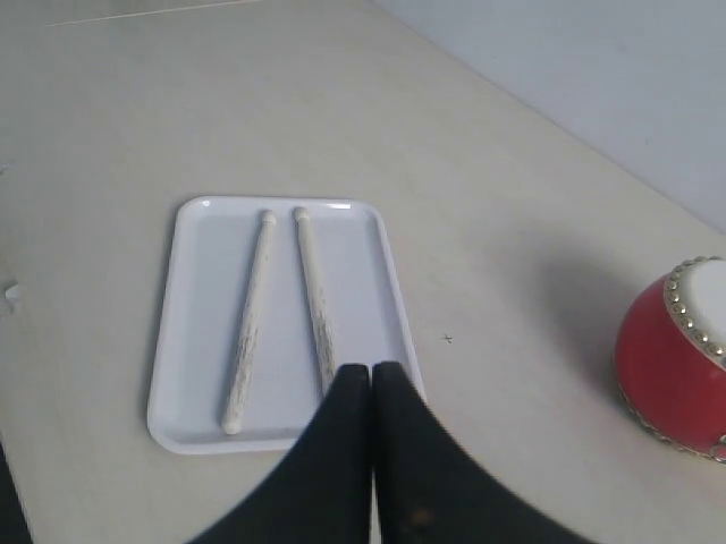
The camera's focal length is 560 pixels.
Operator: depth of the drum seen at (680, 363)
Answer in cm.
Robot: Roughly 38.2 cm
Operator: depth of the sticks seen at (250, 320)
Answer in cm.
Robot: Roughly 45.0 cm
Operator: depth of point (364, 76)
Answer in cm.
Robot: Roughly 77.7 cm
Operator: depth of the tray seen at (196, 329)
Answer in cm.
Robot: Roughly 43.9 cm
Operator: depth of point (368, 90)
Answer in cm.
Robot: Roughly 75.3 cm
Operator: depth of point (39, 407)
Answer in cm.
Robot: Roughly 37.8 cm
